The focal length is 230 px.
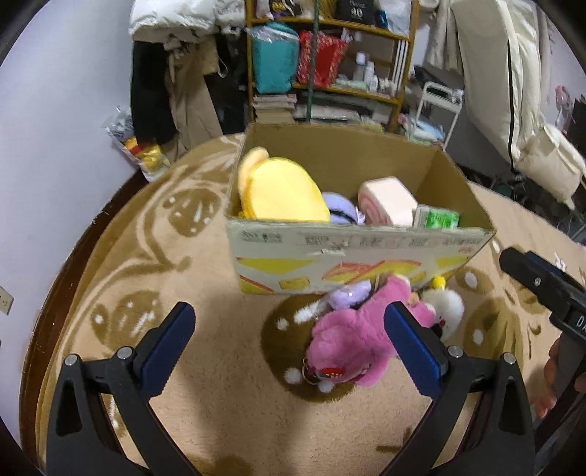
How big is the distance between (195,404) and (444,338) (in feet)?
0.841

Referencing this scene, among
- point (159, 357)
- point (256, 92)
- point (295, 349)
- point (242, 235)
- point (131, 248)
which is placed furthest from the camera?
point (256, 92)

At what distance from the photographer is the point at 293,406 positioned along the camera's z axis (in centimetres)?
15.9

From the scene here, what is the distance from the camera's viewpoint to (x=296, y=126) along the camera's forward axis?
0.223 meters

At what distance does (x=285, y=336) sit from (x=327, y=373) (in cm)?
6.6

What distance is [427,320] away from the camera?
0.159 metres

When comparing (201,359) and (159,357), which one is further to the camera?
(201,359)

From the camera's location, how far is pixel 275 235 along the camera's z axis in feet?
0.466

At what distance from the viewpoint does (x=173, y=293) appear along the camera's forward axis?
22.1 centimetres

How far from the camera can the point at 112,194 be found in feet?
2.814

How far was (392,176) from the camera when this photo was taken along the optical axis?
0.274 m

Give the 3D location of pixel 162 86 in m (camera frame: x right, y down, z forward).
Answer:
(-0.505, -0.600, 0.633)

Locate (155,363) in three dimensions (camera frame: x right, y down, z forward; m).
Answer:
(-0.049, 0.045, 0.062)

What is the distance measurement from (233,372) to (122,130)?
3.307ft

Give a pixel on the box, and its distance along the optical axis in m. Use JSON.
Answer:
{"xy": [351, 252], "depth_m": 0.161}

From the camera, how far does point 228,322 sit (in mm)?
206

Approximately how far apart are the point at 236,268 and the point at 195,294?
0.265 feet

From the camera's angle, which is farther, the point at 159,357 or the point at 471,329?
the point at 471,329
